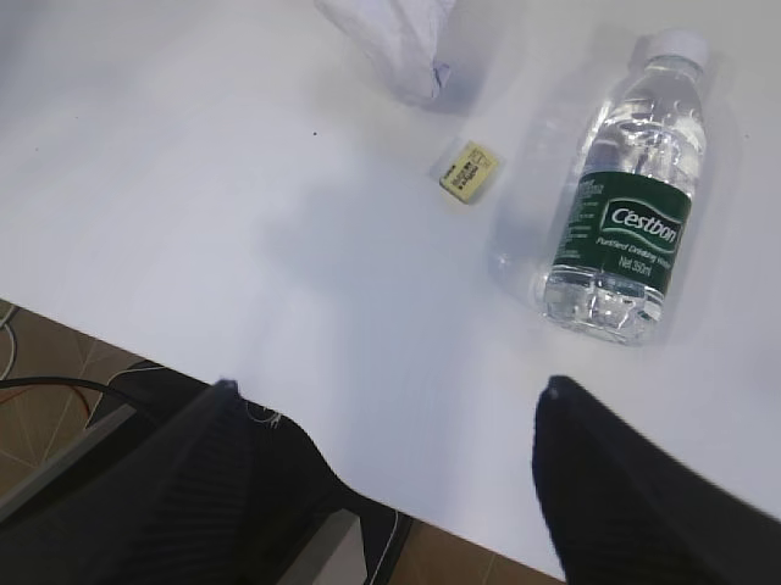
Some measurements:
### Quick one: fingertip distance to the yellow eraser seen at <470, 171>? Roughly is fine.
26 cm.

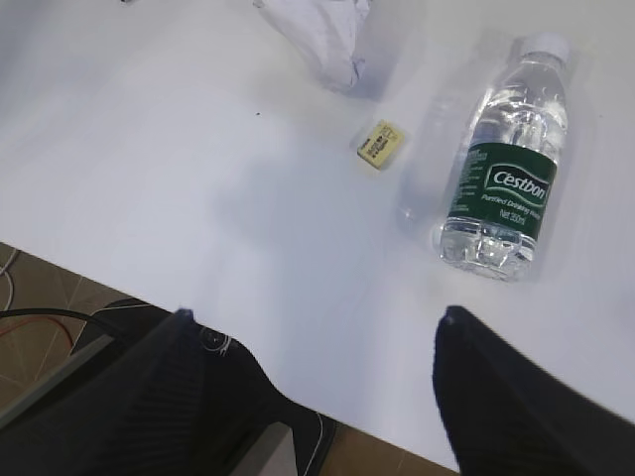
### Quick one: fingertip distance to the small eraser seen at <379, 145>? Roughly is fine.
27 cm.

